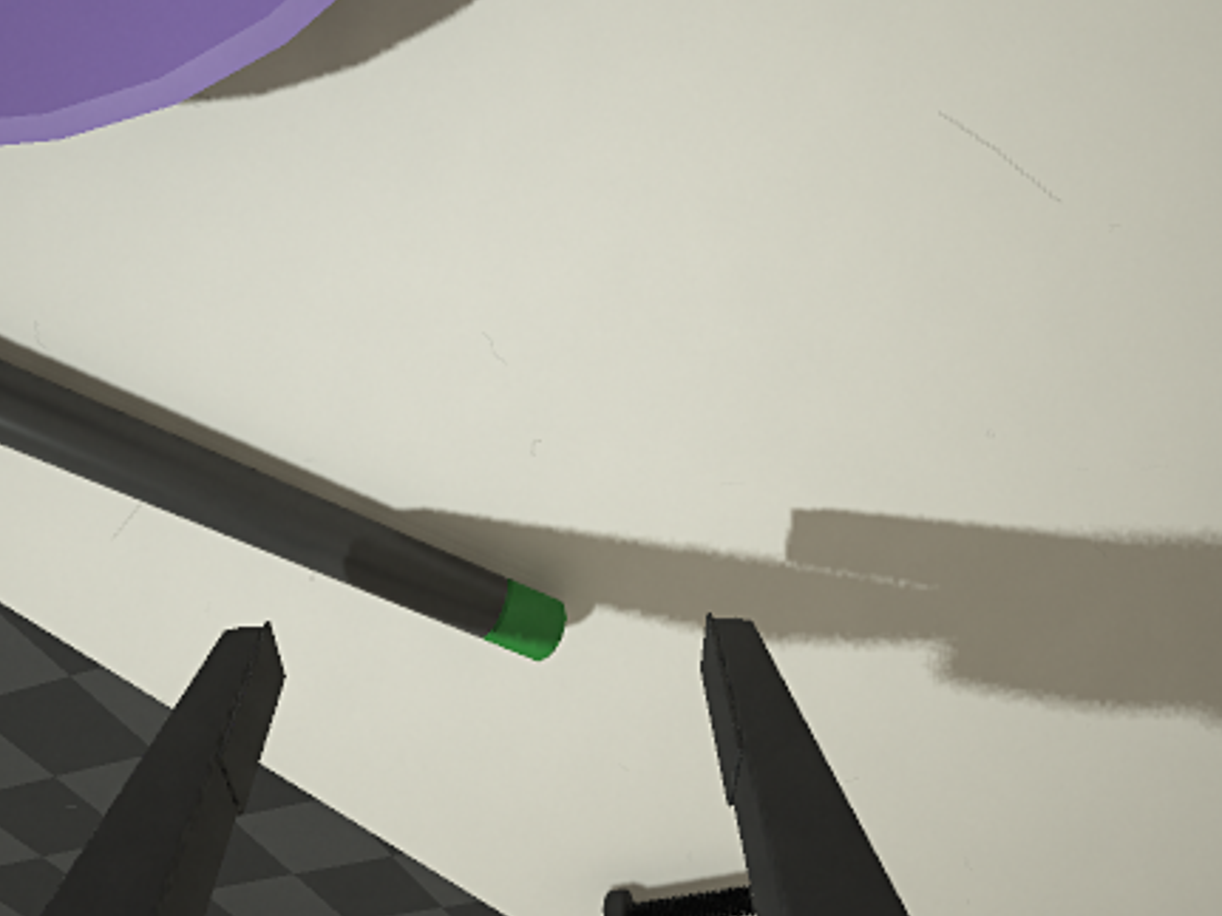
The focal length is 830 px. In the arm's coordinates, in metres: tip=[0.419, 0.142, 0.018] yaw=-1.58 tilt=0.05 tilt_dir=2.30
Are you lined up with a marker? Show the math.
Marker: at (185, 477)
Where the gripper would land: (503, 513)
Gap right in the picture: about -0.052 m
Gap up in the picture: about 0.018 m
Picture right, in the arm's axes = (cos(yaw), sin(yaw)) = (cos(-1.58), sin(-1.58)) = (-0.009, -1.000)
Picture up, in the arm's axes = (-sin(yaw), cos(yaw)) = (1.000, -0.009)
Move = gap right * picture right + gap up * picture up = -0.052 * (-0.009, -1.000) + 0.018 * (1.000, -0.009) = (0.018, 0.052) m
New position = tip + move = (0.419, 0.142) + (0.018, 0.052) = (0.437, 0.194) m
Distance to move = sqrt(0.018^2 + 0.052^2) = 0.055 m
Lined up (within 0.02 m)? 0.055 >= 0.02, so no
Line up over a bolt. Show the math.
Bolt: at (670, 911)
Where the gripper would land: (503, 513)
Gap right in the picture: about 0.040 m
Gap up in the picture: about -0.142 m
Picture right, in the arm's axes = (cos(yaw), sin(yaw)) = (cos(-1.58), sin(-1.58)) = (-0.009, -1.000)
Picture up, in the arm's axes = (-sin(yaw), cos(yaw)) = (1.000, -0.009)
Move = gap right * picture right + gap up * picture up = 0.040 * (-0.009, -1.000) + (-0.142) * (1.000, -0.009) = (-0.142, -0.039) m
New position = tip + move = (0.419, 0.142) + (-0.142, -0.039) = (0.277, 0.103) m
Distance to move = sqrt((-0.142)^2 + (-0.039)^2) = 0.147 m
Lined up before the move (within 0.02 m)? 0.147 >= 0.02, so no
